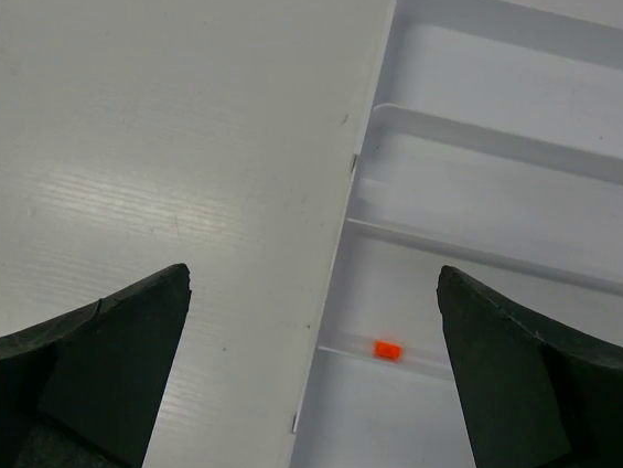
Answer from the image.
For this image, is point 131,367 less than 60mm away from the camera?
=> No.
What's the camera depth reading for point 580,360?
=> 69mm.
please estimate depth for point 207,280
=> 302mm.
